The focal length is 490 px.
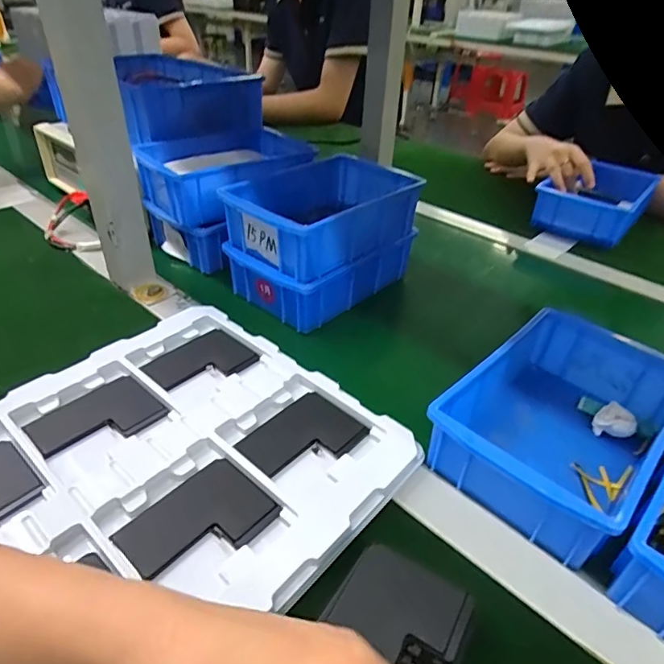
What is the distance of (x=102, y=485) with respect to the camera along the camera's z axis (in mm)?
334

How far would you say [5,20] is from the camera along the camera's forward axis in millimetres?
2136

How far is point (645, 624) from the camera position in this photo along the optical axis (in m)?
0.296

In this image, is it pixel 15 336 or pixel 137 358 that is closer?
pixel 137 358

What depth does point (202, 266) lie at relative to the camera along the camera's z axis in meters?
0.602

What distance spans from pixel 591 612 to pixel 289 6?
1.386 m

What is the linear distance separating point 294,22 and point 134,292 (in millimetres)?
1062

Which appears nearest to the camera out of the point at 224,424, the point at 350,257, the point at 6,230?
the point at 224,424

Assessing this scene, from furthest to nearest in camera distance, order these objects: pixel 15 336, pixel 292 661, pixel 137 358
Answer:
pixel 15 336 → pixel 137 358 → pixel 292 661

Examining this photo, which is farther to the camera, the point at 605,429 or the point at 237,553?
the point at 605,429

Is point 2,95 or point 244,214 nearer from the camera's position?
point 244,214

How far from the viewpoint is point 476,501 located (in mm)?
365

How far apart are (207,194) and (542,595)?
481mm

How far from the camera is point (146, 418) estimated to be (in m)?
0.394

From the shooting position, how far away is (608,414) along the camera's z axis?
40.4 centimetres

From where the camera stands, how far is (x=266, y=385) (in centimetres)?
42.3

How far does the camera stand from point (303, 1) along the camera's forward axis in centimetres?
116.7

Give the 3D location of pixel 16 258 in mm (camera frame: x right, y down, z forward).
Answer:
(-397, -92, 605)

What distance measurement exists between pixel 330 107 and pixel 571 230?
67.9 cm

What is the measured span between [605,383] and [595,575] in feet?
0.617

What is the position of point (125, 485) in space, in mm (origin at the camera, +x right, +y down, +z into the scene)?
(-144, 107, 336)

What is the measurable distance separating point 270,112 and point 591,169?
70.8 centimetres

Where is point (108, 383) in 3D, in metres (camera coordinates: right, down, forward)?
(-0.198, 0.046, 0.427)
